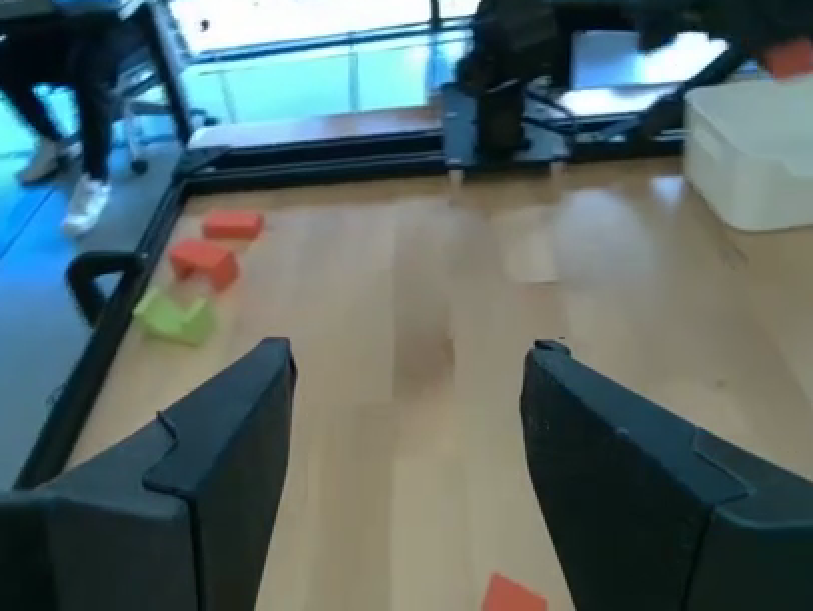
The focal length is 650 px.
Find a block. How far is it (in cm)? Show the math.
Location: (205, 259)
Edge pixels: (171, 251), (238, 275)
Apparent size = sqrt((238 - 171)^2 + (275 - 251)^2) = 71 px
Actual size: about 6.9 cm
Depth = focal length * actual size / apparent size = 650 * 6.9 / 71 = 63.2 cm
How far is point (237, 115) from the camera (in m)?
2.745
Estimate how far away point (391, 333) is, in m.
0.543
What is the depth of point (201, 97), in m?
2.936
